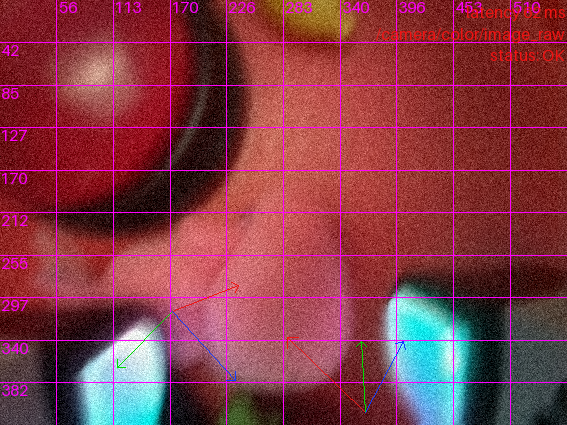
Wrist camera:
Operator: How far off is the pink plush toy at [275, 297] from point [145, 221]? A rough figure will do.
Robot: 47 mm
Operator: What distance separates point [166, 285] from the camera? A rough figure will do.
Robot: 70 mm
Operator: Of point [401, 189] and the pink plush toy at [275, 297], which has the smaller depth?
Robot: the pink plush toy at [275, 297]
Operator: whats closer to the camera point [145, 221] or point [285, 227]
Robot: point [285, 227]
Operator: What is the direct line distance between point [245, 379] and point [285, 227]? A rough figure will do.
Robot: 36 mm
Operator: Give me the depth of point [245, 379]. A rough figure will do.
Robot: 65 mm
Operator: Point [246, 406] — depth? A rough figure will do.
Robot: 82 mm
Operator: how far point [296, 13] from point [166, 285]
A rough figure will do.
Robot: 85 mm
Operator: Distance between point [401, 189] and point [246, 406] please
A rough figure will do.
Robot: 82 mm
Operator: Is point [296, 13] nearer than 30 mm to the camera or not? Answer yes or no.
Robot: no
